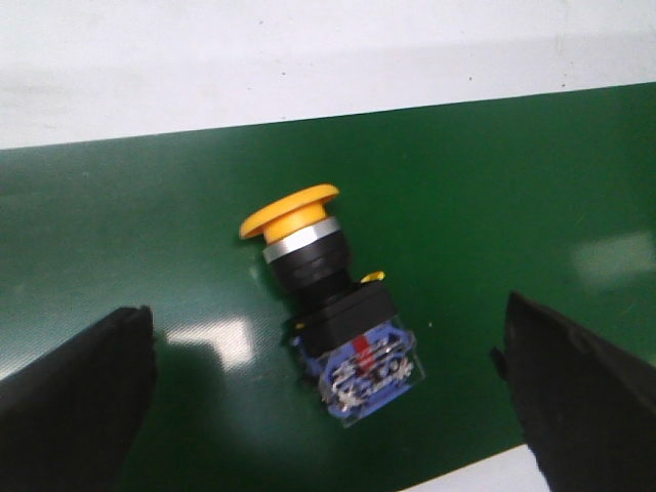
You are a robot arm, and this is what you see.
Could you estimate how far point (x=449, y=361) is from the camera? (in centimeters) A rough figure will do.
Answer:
20 cm
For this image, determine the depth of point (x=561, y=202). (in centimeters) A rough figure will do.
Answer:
24 cm
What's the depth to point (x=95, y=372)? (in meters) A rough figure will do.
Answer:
0.08 m
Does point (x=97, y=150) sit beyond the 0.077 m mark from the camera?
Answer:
yes
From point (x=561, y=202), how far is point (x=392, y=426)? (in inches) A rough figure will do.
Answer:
5 in
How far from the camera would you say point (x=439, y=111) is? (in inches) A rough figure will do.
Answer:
9 in
